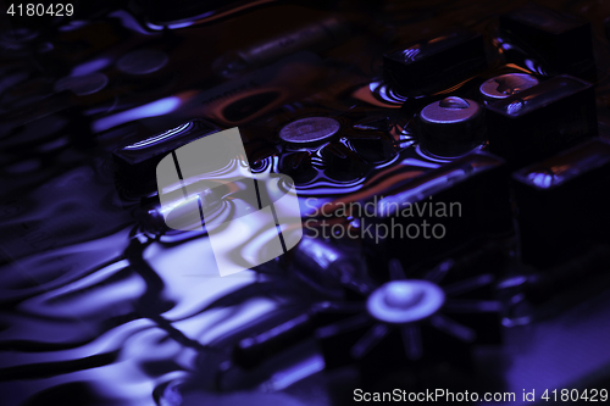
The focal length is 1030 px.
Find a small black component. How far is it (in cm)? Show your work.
Pixel: (542, 120)
Edge pixels: (489, 142), (594, 99)
Apparent span = sqrt((594 - 489)**2 + (142 - 99)**2) = 113 px
True span ~ 1.4 cm
Depth = focal length * true span / apparent span = 1030 * 1.4 / 113 = 12.8 cm
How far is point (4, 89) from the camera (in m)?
0.163
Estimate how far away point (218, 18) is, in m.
0.167
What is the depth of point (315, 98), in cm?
16.3
